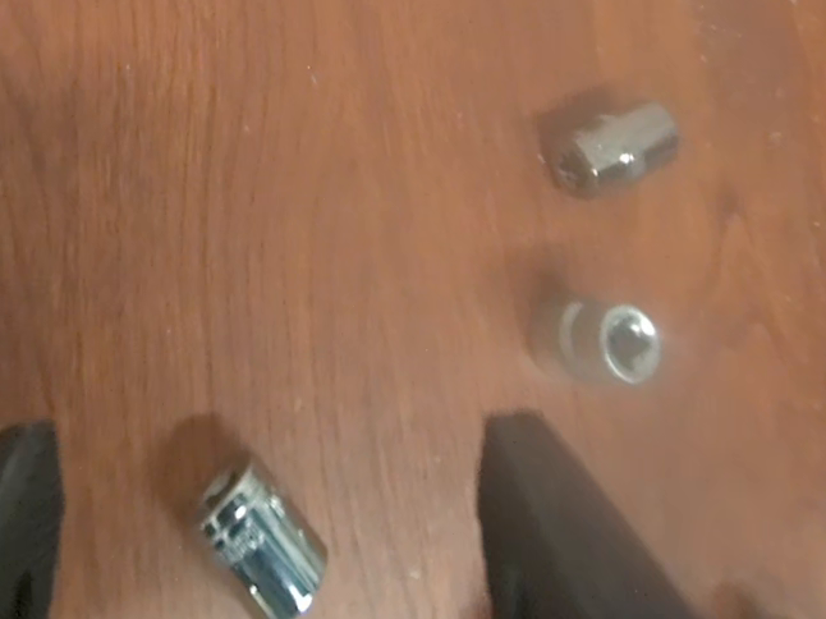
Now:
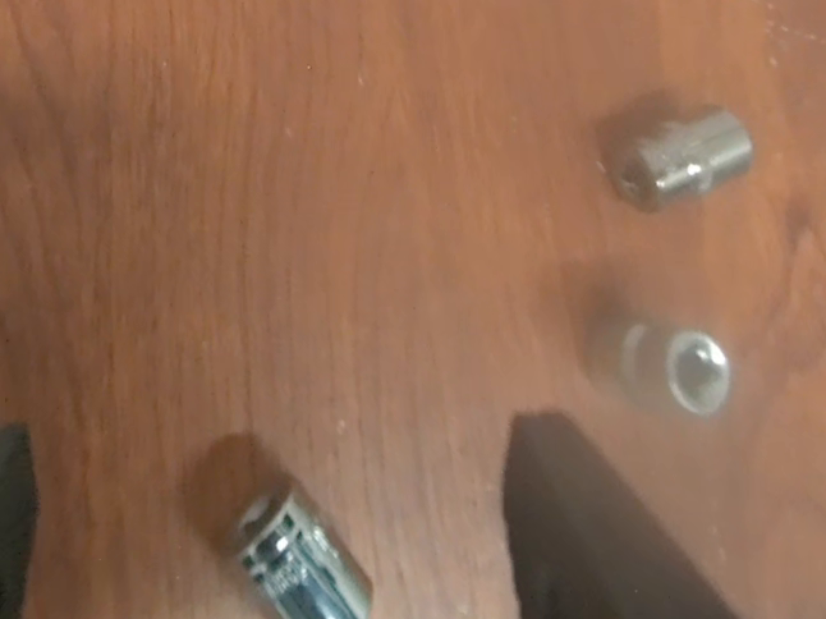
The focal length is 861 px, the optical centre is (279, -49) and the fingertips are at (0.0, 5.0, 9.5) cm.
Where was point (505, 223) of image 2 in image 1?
[452, 212]
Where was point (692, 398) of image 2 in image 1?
[625, 368]
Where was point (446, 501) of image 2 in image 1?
[399, 474]
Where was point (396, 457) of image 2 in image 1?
[351, 432]
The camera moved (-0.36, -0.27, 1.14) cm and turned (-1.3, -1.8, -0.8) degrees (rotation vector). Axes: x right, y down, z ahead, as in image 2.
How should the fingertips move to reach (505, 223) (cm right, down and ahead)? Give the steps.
Match in image 1: (452, 212)
Lens distortion: small
Corrected for the turn = (452, 212) rotated by (1.3, 1.8, 0.8) degrees = (476, 195)
Disparity in x = 476 - 505 = -29 px
Pixels from centre = 476 - 279 = 197 px
Depth = (focal length · move right - pixels from centre · move ahead) / disparity = (861 · (-0.36) - 197 · 1.14) / (-29) = (-309.96 - 224.58) / (-29) = -534.54 / (-29) = 18.4 cm
Right of the camera ≈ 4.8 cm
Down from the camera ≈ 5.4 cm
From the fingertips = (right, down, depth) - fingertips = (4.8, 5.4, 18.4) - (0.0, 5.0, 9.5) = (4.8, 0.4, 8.9) cm
Would closing now pinch that exact spot? no
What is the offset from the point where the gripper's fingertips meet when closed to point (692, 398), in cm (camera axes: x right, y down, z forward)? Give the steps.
Match in image 1: (625, 368)
Lens distortion: small
Corrected for the turn = (625, 368) rotated by (1.3, 1.8, 0.8) degrees = (647, 354)
Disparity in x = 647 - 692 = -45 px
Pixels from centre = 647 - 279 = 368 px
Depth = (focal length · move right - pixels from centre · move ahead) / disparity = (861 · (-0.36) - 368 · 1.14) / (-45) = (-309.96 - 419.52) / (-45) = -729.48 / (-45) = 16.2 cm
Right of the camera ≈ 7.8 cm
Down from the camera ≈ 7.9 cm
From the fingertips = (right, down, depth) - fingertips = (7.8, 7.9, 16.2) - (0.0, 5.0, 9.5) = (7.8, 2.9, 6.7) cm
Would closing now pinch that exact spot? no
